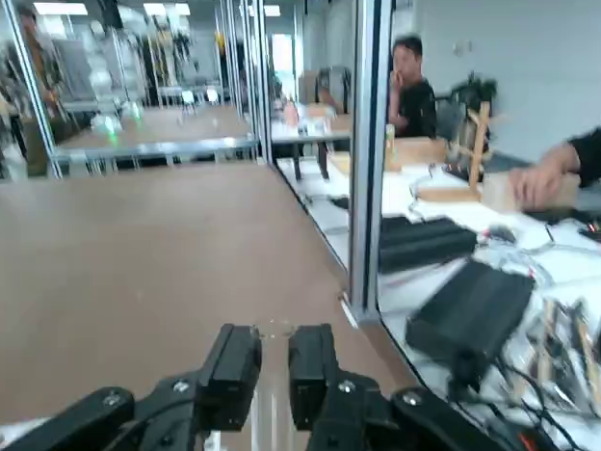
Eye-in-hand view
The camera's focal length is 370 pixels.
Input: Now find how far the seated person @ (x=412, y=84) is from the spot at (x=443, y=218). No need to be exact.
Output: 1568 mm
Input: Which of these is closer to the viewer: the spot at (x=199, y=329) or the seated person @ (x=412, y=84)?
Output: The spot at (x=199, y=329)
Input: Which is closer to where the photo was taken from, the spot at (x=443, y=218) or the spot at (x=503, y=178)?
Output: The spot at (x=443, y=218)
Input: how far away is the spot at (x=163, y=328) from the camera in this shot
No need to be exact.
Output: 633 mm
